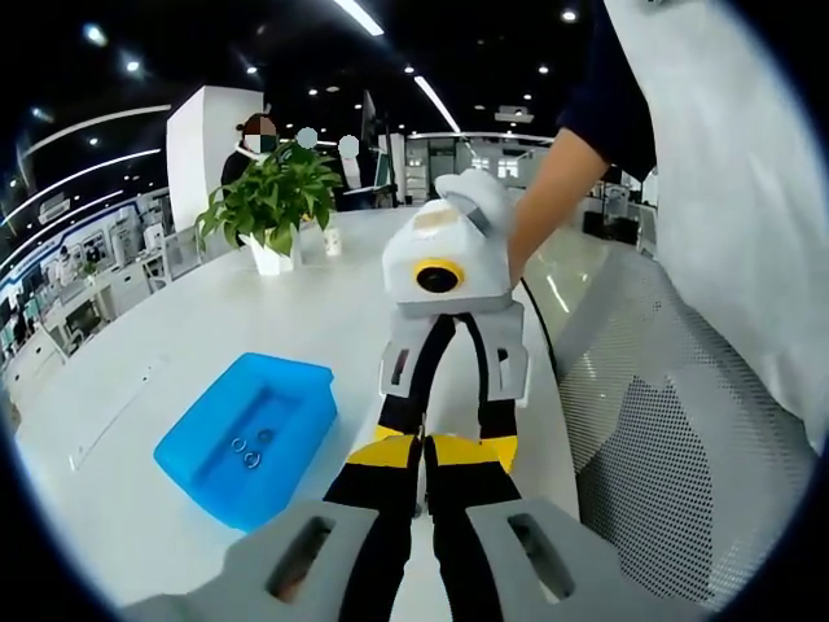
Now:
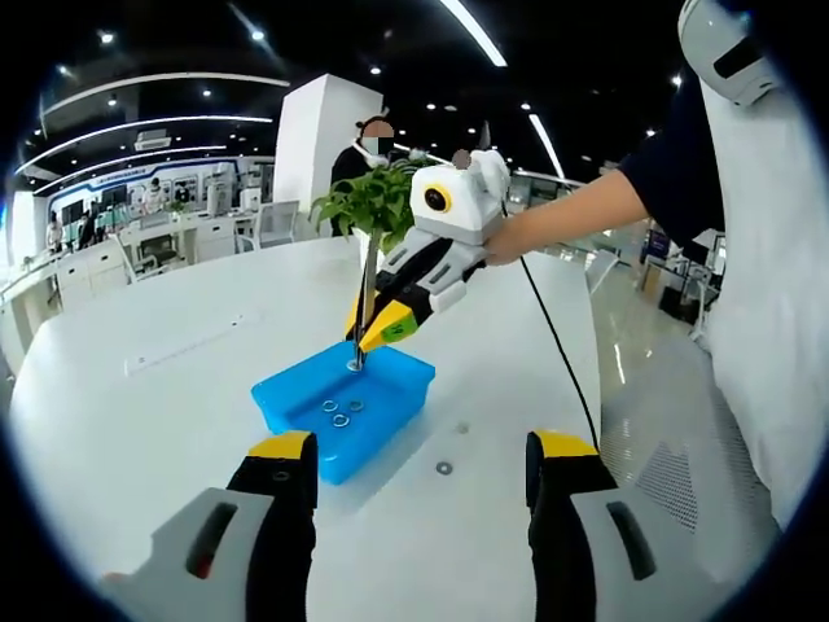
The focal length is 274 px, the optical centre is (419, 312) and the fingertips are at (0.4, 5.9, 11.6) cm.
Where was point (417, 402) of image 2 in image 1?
[328, 408]
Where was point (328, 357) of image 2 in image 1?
[222, 389]
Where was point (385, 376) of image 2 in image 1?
[287, 391]
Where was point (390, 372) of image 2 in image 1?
[290, 385]
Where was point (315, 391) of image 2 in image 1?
[222, 433]
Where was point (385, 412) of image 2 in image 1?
[295, 432]
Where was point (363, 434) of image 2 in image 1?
[276, 465]
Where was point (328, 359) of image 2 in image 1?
[223, 392]
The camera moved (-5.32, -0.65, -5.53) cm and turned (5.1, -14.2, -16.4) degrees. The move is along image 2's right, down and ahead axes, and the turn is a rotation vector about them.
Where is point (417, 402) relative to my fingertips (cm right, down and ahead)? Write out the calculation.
Match in image 1: (328, 408)
Lens distortion: too large to triangulate
Depth by eye ≈ 29.3 cm
Right of the camera ≈ -0.2 cm
Down from the camera ≈ 10.0 cm
Offset = (right, down, depth) - fingertips = (-0.2, 10.0, 29.3) - (0.4, 5.9, 11.6) = (-0.6, 4.1, 17.7) cm
Between the fingers? no
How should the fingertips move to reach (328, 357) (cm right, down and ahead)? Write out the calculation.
Match in image 1: (222, 389)
Lens distortion: too large to triangulate
Depth by eye ≈ 30.8 cm
Right of the camera ≈ -10.8 cm
Down from the camera ≈ 5.3 cm
Offset = (right, down, depth) - fingertips = (-10.8, 5.3, 30.8) - (0.4, 5.9, 11.6) = (-11.2, -0.6, 19.2) cm
Between the fingers? no
